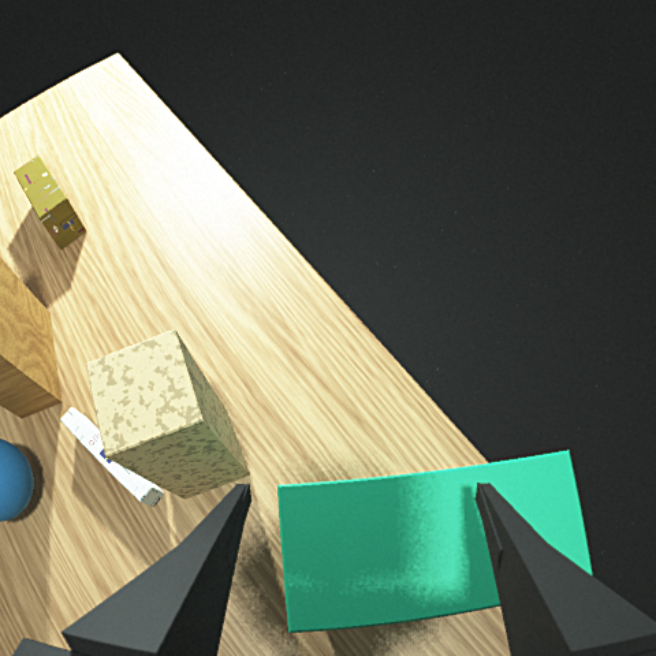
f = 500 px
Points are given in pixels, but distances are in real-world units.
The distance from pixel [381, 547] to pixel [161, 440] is 110 millimeters.
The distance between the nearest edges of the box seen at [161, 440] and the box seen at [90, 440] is 11 millimeters.
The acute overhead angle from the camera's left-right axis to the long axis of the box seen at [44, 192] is 48 deg.
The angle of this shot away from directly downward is 27 deg.
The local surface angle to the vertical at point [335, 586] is 90 deg.
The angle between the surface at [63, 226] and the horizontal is 90 deg.
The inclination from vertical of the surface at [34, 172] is 90 deg.
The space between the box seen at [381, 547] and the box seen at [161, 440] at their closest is 50 millimeters.
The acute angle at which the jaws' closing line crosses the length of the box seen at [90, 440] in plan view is 35 deg.
